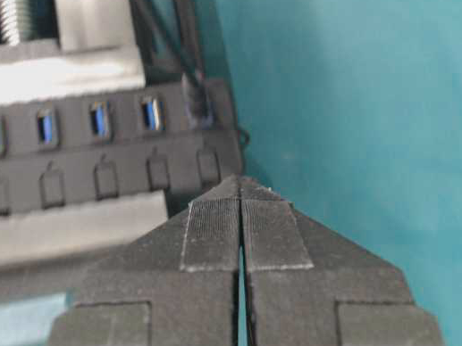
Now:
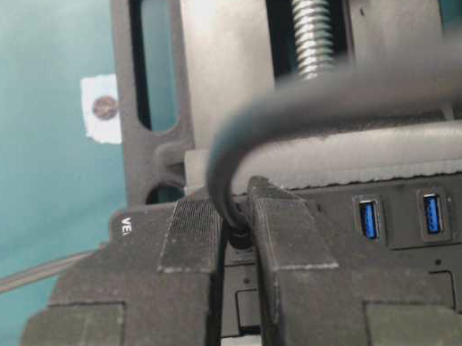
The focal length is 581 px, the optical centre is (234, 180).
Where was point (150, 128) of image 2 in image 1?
out of view
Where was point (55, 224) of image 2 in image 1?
out of view
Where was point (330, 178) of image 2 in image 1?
[15, 98]
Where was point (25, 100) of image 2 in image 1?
out of view
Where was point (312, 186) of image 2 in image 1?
out of view
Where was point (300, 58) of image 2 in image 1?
[2, 14]
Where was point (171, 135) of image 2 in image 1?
out of view
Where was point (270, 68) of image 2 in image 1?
out of view
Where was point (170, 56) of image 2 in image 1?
out of view
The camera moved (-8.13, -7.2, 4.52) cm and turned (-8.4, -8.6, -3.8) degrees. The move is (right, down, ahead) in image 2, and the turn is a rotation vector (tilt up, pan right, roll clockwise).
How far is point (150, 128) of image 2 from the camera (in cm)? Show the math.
Match in image 1: out of view, so can't triangulate
Depth by eye ≈ 25.0 cm
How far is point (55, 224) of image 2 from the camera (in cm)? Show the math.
Match in image 1: out of view, so can't triangulate
Depth by eye ≈ 25.1 cm
